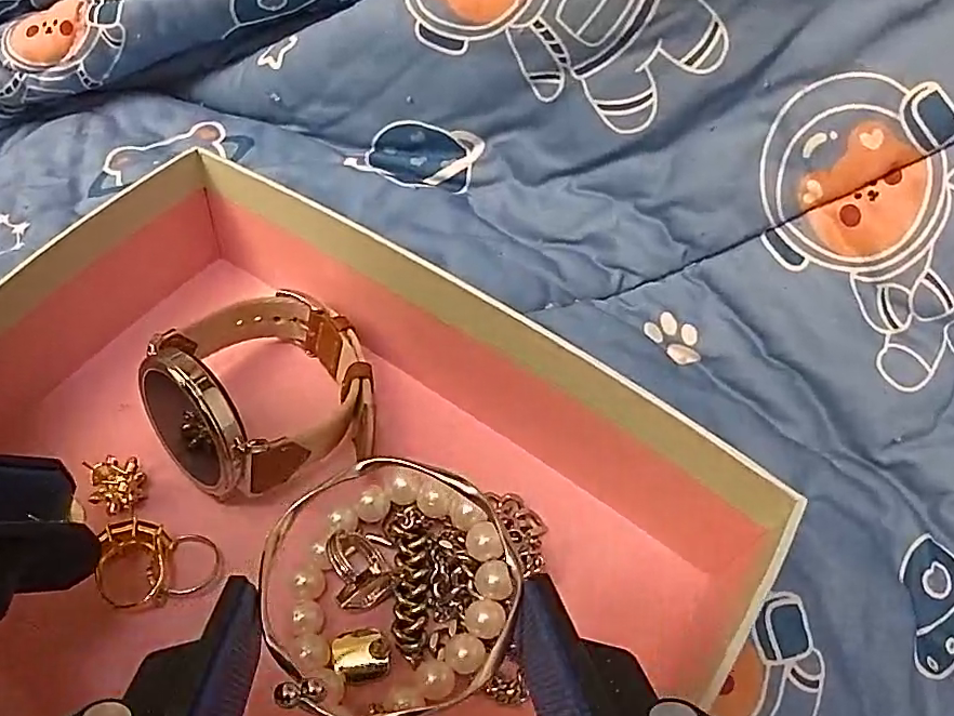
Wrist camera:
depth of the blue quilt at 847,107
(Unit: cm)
It's 15.2 cm away.

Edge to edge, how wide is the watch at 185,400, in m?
Roughly 0.060 m.

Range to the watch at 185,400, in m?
It's 0.155 m away.

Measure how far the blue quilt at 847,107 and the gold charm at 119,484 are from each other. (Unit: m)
Estimated: 0.245 m.

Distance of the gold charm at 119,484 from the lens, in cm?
Maybe 17.5 cm.

